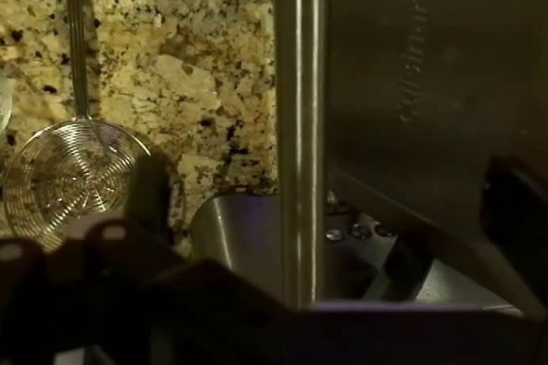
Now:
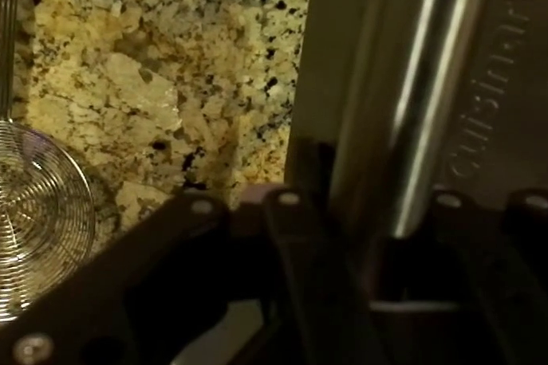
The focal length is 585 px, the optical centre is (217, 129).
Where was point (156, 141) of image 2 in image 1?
[203, 119]
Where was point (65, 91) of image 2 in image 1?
[127, 89]
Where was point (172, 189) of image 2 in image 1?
[221, 156]
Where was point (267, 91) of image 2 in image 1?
hidden
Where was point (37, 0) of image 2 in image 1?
[97, 23]
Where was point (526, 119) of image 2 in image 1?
[439, 78]
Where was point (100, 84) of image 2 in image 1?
[153, 81]
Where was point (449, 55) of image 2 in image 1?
[314, 68]
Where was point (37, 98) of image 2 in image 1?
[106, 97]
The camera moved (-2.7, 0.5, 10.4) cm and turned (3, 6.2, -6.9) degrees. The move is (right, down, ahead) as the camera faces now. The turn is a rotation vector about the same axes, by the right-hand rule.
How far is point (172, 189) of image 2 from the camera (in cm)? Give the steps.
Match in image 1: (221, 156)
Lens distortion: small
With the camera's turn undone = (221, 156) rotated by (-3, -6.2, 6.9) degrees = (152, 183)
Shift in x = 152 - 172 = -20 px
Pixels from centre = 152 - 217 = -65 px
Depth = (focal length * move right - pixels from centre * move ahead) / shift = (585 * (-2.7) - (-65) * 10.4) / (-20) = (-1579.5 - (-676)) / (-20) = -903.5 / (-20) = 45.2 cm
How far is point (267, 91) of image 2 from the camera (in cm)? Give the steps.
Match in image 1: hidden, so can't triangulate
Estimated depth ~ 43.2 cm
